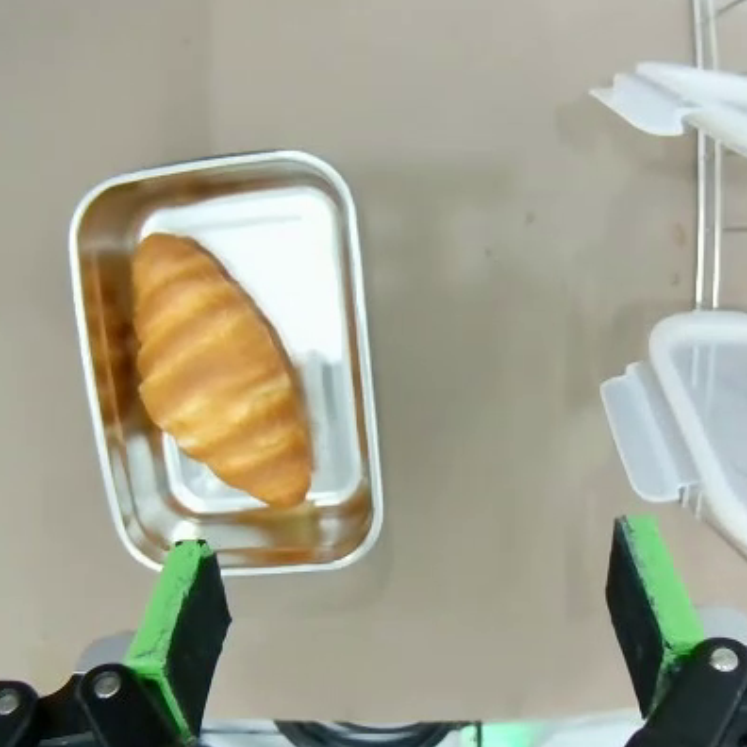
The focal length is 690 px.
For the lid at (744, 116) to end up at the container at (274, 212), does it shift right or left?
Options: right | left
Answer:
left
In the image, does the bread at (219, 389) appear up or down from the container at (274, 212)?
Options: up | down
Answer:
down
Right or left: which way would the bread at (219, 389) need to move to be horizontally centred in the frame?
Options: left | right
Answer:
right
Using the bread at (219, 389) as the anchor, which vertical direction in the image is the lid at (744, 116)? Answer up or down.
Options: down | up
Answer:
up
